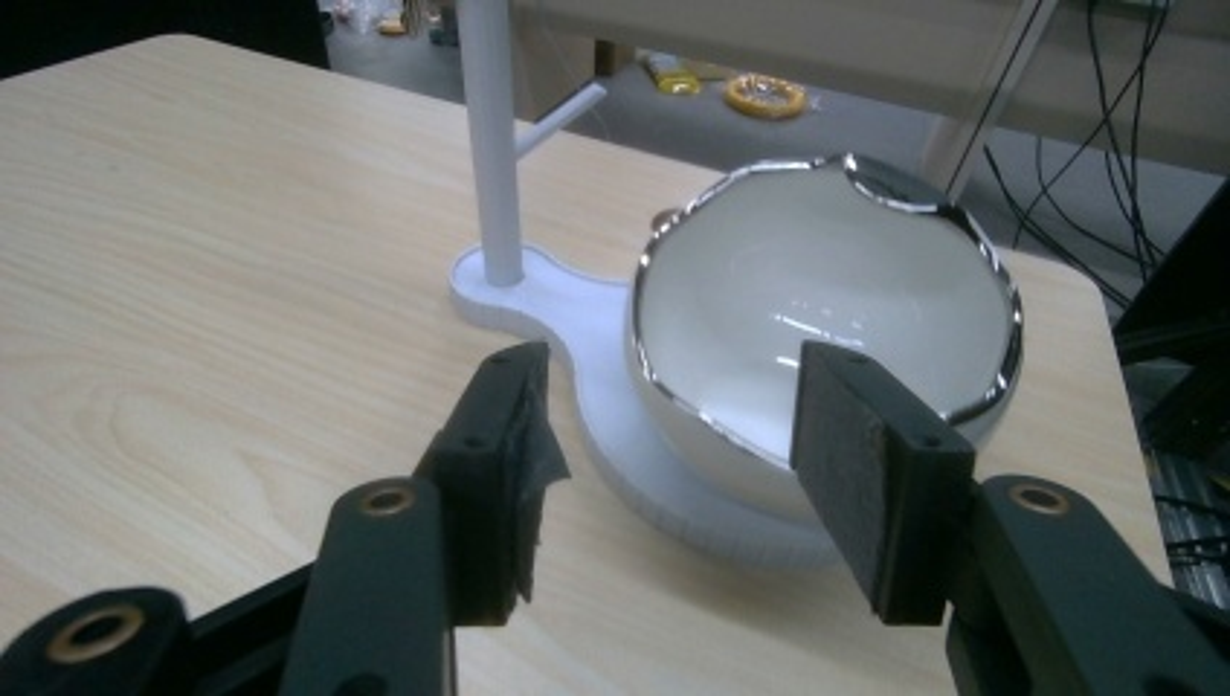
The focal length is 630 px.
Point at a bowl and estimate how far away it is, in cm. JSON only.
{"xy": [816, 253], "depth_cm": 25.5}
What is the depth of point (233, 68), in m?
0.535
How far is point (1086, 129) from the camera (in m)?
1.292
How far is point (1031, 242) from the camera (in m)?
1.599
